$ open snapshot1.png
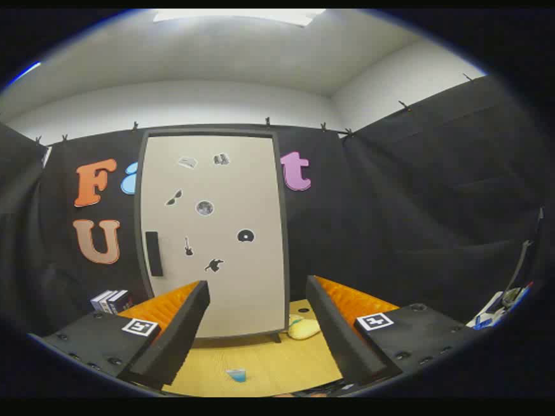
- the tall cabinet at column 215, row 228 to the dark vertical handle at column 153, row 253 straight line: 0.179 m
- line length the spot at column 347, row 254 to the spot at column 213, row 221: 0.988 m
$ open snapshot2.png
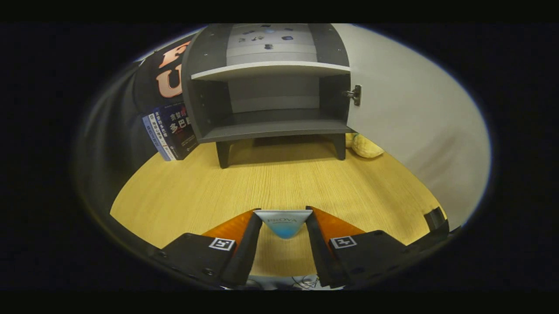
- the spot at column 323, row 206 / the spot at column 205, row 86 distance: 0.495 m
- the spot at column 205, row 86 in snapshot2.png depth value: 0.331 m
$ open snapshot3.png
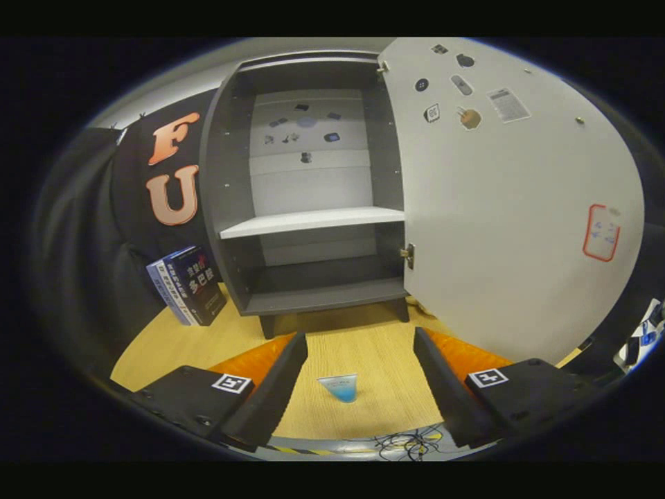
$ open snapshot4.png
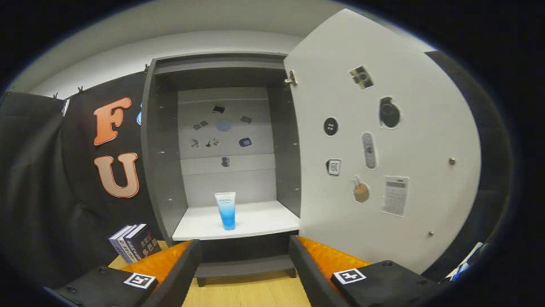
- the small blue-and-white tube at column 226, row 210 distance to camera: 0.459 m
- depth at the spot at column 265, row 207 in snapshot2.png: 0.279 m
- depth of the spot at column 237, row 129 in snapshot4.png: 0.741 m
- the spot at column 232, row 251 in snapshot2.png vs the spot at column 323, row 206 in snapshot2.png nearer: the spot at column 232, row 251 in snapshot2.png
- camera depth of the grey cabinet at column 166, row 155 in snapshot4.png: 0.489 m
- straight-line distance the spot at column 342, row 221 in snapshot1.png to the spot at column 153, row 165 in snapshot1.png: 1.104 m
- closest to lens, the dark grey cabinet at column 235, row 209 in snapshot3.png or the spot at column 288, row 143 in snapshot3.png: the dark grey cabinet at column 235, row 209 in snapshot3.png
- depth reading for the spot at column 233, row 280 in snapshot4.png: 0.544 m
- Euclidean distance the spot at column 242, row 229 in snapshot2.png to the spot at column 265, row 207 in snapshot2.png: 0.178 m
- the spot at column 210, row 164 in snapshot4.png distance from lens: 0.713 m
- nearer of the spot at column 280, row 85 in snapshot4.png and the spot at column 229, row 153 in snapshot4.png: the spot at column 280, row 85 in snapshot4.png
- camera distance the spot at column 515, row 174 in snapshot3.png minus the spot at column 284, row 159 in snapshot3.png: -0.493 m
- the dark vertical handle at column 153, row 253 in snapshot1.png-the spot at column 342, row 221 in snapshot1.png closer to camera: the dark vertical handle at column 153, row 253 in snapshot1.png
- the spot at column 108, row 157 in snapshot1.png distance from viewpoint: 0.911 m
